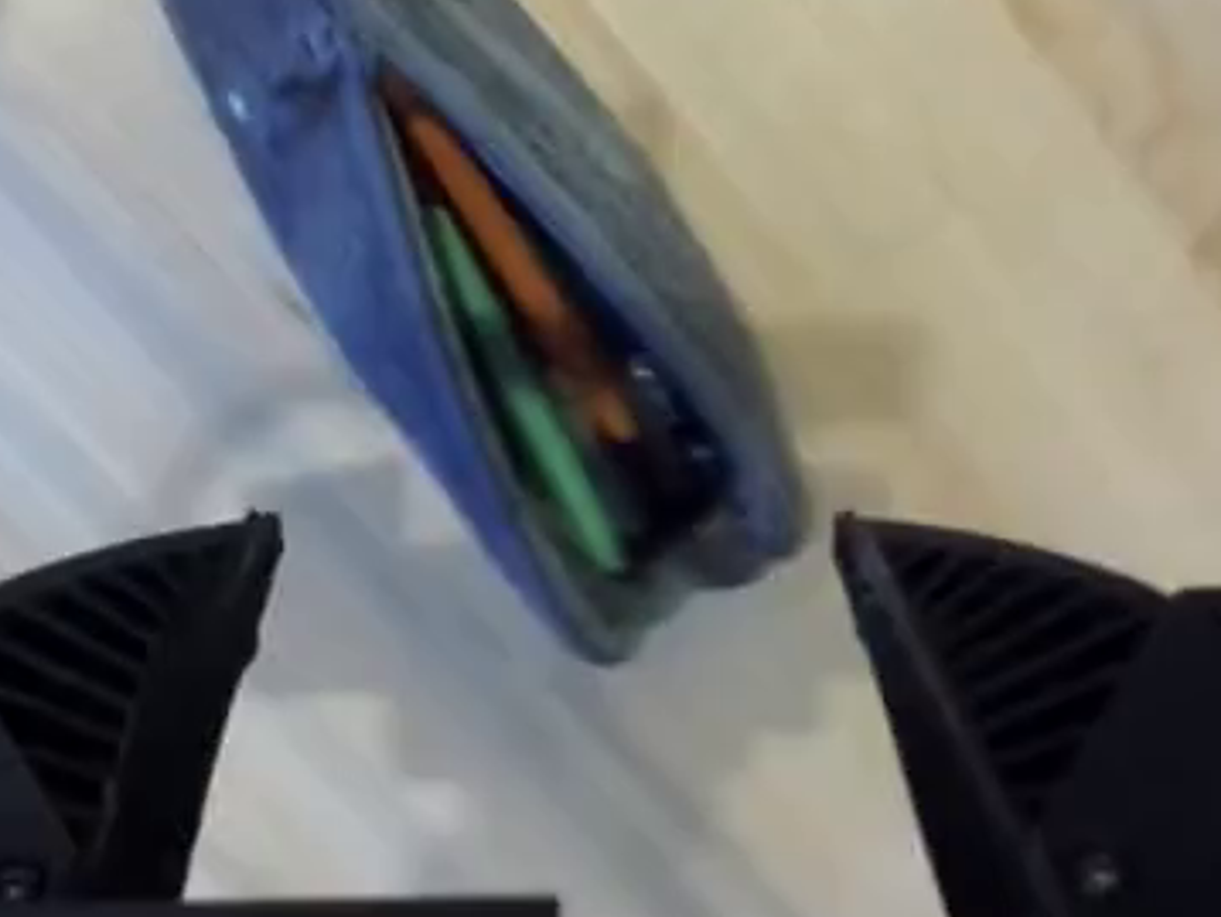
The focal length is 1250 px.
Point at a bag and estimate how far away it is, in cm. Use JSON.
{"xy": [496, 253], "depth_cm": 29.1}
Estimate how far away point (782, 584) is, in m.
0.38
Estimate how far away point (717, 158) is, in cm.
36.1
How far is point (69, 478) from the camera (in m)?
0.36
